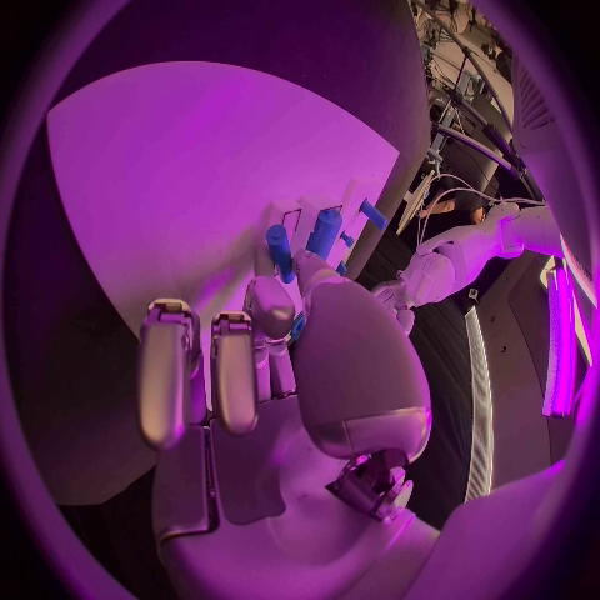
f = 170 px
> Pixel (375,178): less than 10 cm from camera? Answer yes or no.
no
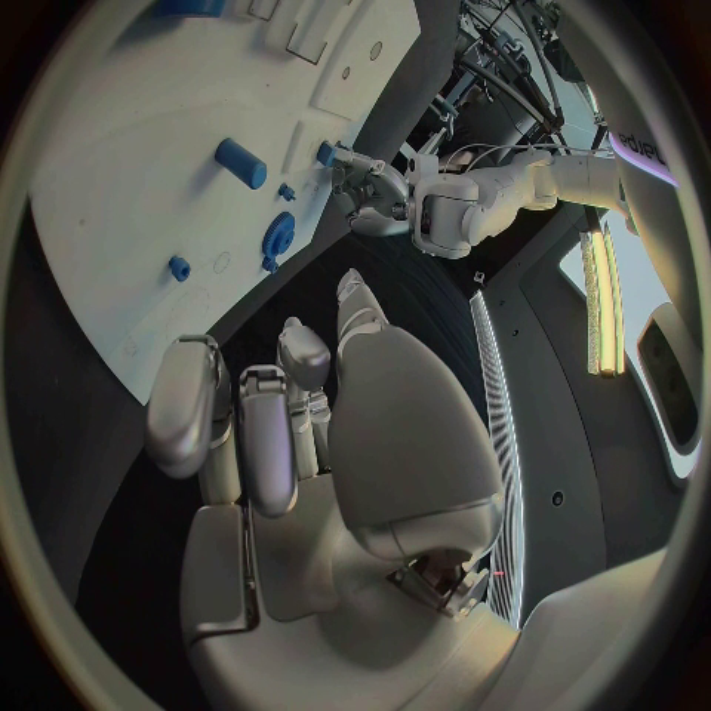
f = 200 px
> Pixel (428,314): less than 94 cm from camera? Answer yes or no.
no
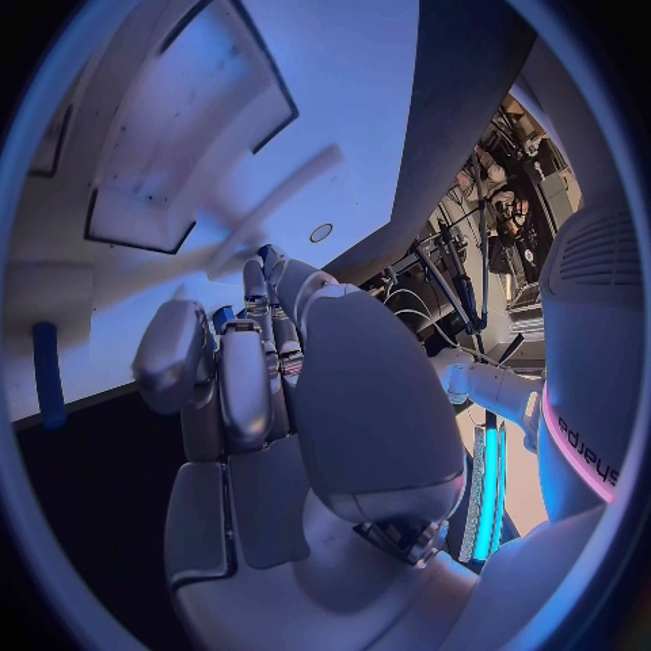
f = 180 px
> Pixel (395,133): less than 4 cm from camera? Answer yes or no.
no
